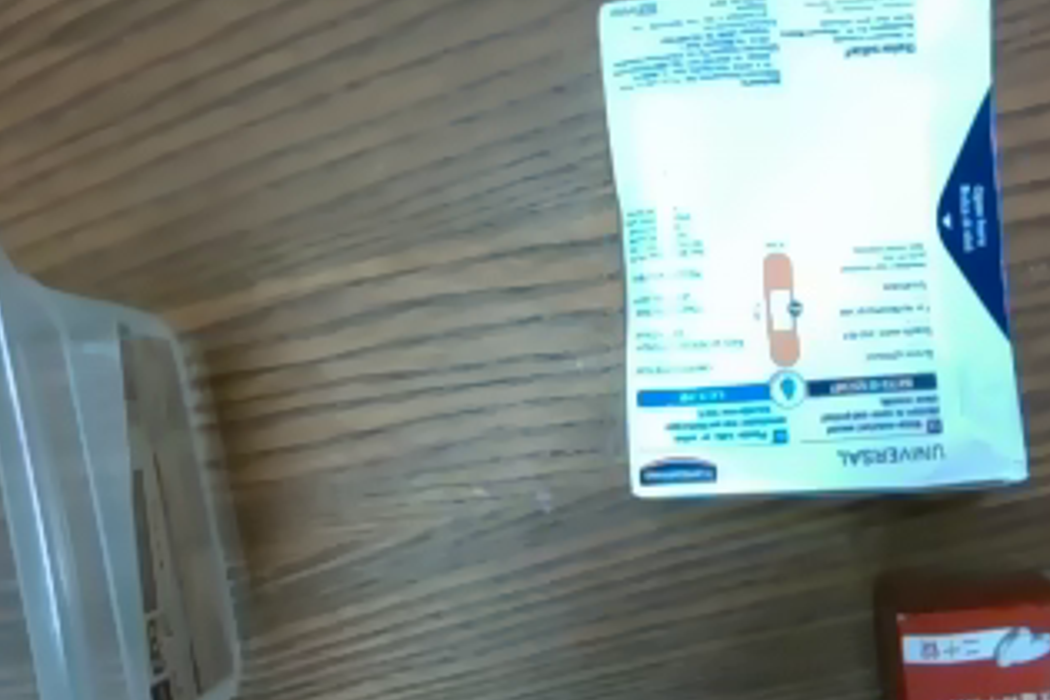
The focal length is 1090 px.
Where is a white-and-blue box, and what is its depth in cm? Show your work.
Position in the image: (811, 228)
Opposite edges: (624, 247), (999, 218)
Span in the image = √((999 - 624)² + (247 - 218)²) = 376 px
Actual span ≈ 7.6 cm
Depth = focal length · actual span / span in the image = 1090 · 7.6 / 376 = 22.0 cm
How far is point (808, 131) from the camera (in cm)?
22.6
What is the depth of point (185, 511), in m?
0.269
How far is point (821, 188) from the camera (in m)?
0.226
